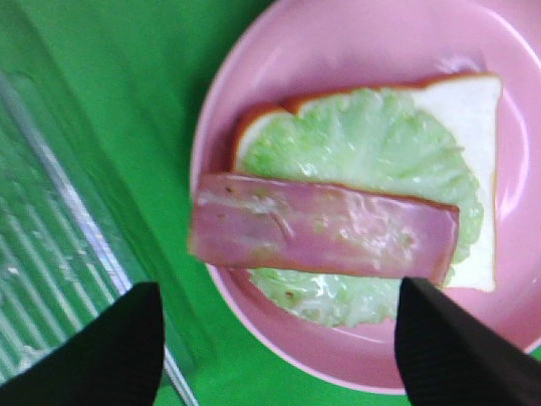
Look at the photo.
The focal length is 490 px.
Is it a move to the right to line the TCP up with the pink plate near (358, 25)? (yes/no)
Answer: Yes.
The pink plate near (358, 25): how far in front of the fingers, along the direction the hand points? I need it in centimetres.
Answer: 14.1
